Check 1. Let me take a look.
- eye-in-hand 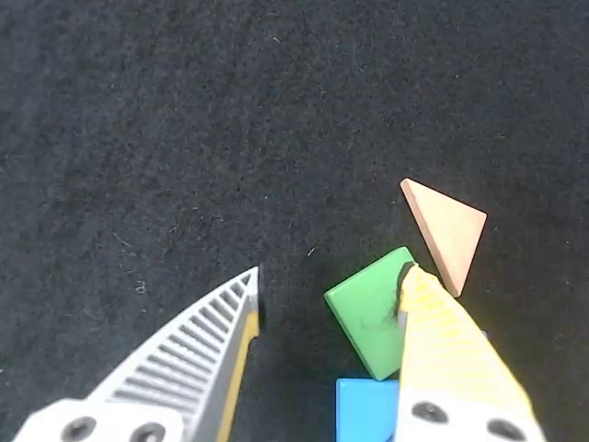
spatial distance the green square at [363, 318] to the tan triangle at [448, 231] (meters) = 0.051
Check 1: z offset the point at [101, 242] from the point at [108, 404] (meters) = 0.080
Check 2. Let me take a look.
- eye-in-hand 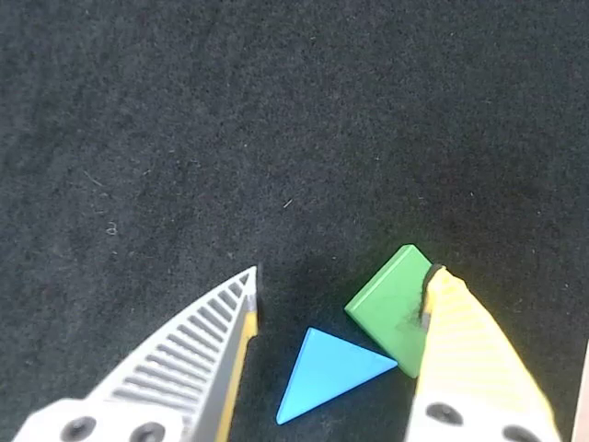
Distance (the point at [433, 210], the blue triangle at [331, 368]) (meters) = 0.073
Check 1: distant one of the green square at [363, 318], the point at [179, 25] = point at [179, 25]
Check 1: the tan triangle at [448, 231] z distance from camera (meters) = 0.164
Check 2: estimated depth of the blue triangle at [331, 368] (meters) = 0.149
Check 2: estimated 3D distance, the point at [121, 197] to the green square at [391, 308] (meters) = 0.105
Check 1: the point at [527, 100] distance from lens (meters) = 0.181
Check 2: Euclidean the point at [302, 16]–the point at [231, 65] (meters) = 0.036
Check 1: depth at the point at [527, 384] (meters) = 0.157
